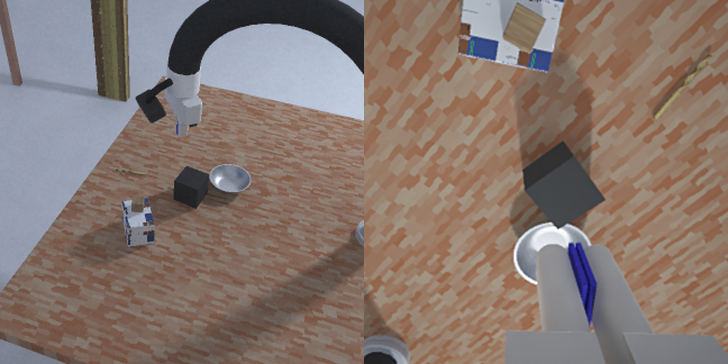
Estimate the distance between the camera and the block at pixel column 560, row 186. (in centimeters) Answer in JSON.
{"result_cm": 29}
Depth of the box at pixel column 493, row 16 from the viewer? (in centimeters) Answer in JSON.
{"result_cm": 21}
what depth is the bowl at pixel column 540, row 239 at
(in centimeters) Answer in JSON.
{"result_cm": 38}
